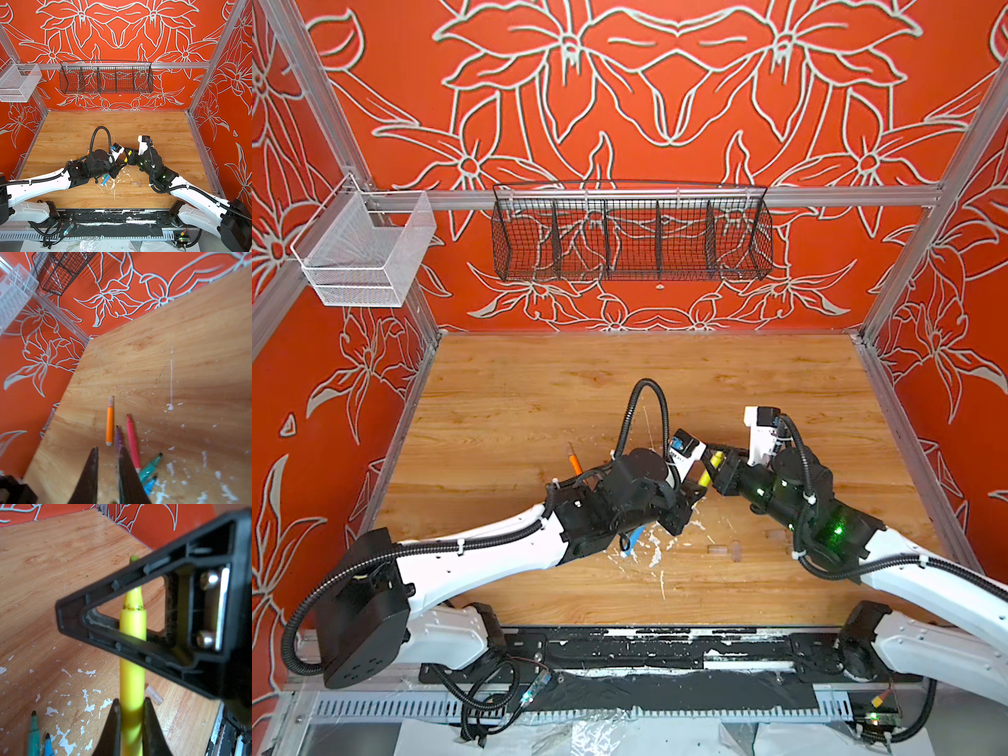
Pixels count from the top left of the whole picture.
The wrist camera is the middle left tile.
Where is the orange pen at (109,424) left-right relative to the gripper fingers, and how far, in metres? Answer: right: 0.005 m
Quick one: depth of the orange pen at (109,424), in metres? Answer: 0.386 m
